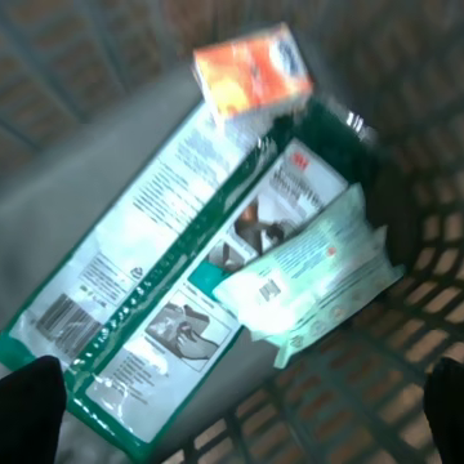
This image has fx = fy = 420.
1. Current distance from fingertips to the barcode @ (67, 326), in m?
Estimated at 0.229 m.
